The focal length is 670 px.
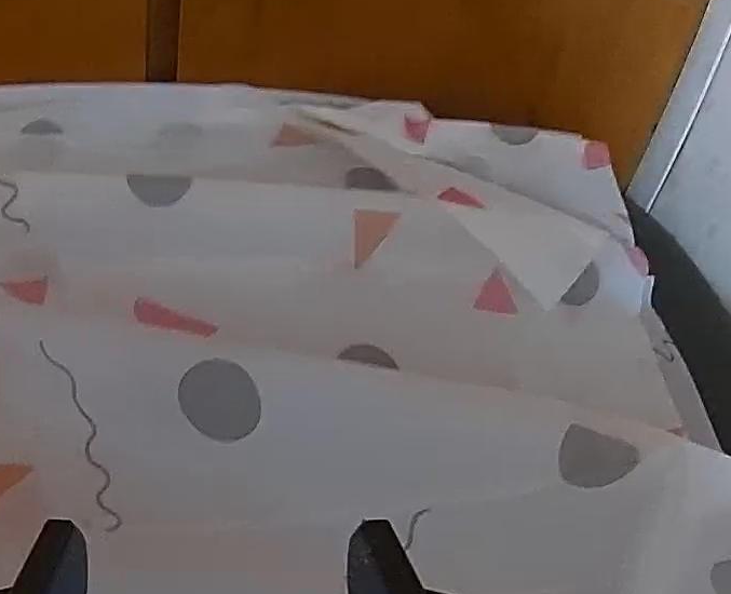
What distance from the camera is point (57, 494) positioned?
0.685 feet

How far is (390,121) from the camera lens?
1.260 feet

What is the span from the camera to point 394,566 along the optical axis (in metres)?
0.099

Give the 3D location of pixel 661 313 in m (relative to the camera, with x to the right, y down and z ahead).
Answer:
(0.186, 0.007, 0.386)

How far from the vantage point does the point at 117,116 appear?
14.46 inches

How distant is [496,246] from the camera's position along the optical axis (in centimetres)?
33.6

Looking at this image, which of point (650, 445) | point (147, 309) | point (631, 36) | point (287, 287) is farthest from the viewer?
point (631, 36)

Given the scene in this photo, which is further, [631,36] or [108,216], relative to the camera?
[631,36]

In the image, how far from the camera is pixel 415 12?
39.3cm

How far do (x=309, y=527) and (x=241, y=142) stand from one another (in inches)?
9.44

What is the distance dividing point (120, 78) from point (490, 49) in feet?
0.790

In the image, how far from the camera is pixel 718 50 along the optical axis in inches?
17.33

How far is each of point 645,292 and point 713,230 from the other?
0.141m

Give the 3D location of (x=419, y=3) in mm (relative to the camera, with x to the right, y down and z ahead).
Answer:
(41, -183, 389)

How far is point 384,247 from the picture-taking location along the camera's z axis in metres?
0.324

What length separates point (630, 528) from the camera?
216 millimetres

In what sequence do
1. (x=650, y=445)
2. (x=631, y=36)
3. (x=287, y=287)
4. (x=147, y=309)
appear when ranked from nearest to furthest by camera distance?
(x=650, y=445)
(x=147, y=309)
(x=287, y=287)
(x=631, y=36)

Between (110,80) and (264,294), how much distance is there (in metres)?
0.190

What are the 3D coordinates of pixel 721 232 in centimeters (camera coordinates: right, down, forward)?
(27.3, -5.3, 45.1)

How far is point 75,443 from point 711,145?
47.9cm

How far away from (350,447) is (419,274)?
123 millimetres

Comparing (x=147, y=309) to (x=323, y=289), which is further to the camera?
(x=323, y=289)

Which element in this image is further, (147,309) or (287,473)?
(147,309)
